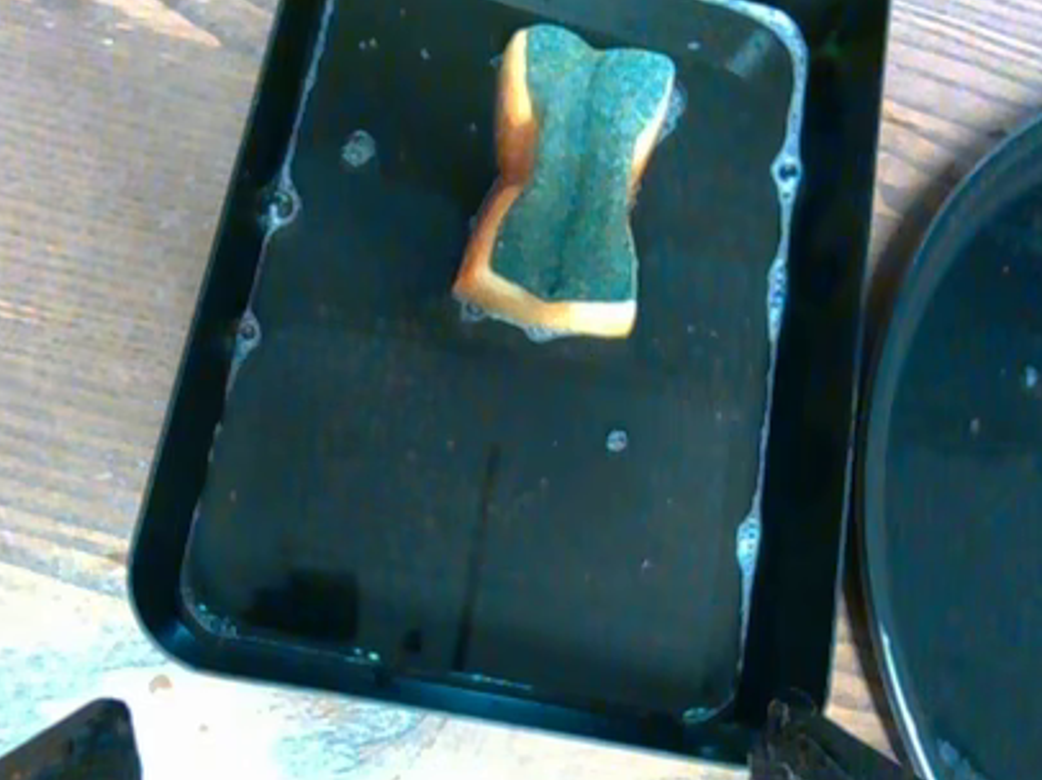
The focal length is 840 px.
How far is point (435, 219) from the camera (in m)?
0.27
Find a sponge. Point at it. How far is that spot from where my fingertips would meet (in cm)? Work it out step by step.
Where the fingertips would meet: pixel (440, 749), depth ≈ 9.5 cm
Sponge: pixel (547, 273), depth ≈ 24.4 cm
Ahead = object depth - fingertip depth = 24.4 - 9.5 = 14.9 cm
Right of the fingertips ≈ 3.0 cm
Down from the fingertips ≈ -8.7 cm
Total distance = sqrt(ahead^2 + right^2 + down^2) = sqrt(14.9^2 + 3.0^2 + (-8.7)^2) = 17.5 cm
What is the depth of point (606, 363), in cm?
26.9
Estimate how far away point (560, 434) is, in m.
0.26
